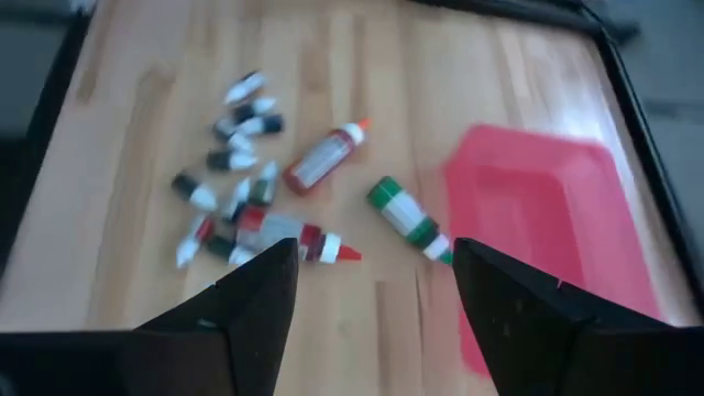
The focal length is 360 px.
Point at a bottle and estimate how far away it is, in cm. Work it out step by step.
Location: (309, 169)
Endpoints: (319, 143), (337, 164)
Span in the image = sqrt((337 - 319)**2 + (164 - 143)**2) = 28 px
Physical span ~ 2.8 cm
Depth = focal length * physical span / span in the image = 360 * 2.8 / 28 = 36.0 cm
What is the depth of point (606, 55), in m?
0.582
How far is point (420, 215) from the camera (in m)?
0.360
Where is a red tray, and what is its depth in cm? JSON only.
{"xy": [536, 197], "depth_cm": 44.4}
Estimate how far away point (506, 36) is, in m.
0.549
